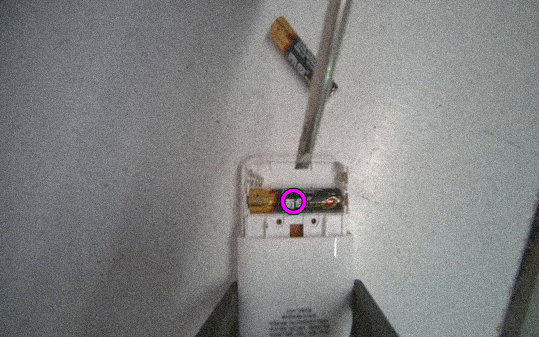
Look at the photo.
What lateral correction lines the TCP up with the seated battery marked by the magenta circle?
0.003 m to the right
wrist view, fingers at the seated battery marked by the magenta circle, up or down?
up
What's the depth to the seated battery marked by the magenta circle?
0.088 m
